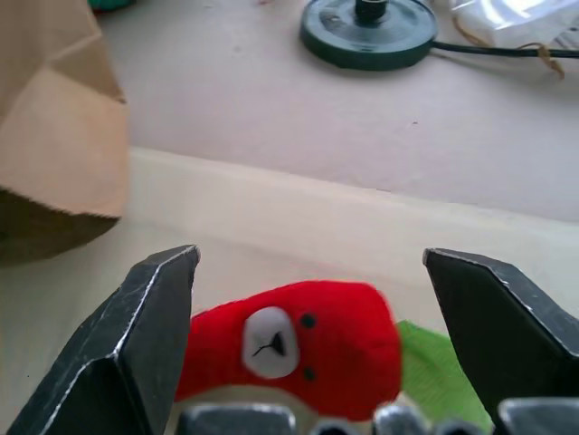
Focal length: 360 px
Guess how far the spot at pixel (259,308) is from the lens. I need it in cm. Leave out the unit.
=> 13.7
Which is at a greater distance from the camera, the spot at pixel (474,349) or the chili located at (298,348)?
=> chili located at (298,348)
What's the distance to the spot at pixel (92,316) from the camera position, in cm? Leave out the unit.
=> 6.4
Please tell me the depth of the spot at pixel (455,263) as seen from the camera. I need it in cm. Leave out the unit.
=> 8.8
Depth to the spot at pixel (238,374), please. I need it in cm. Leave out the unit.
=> 13.3
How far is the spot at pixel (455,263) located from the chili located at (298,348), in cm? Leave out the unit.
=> 6.6
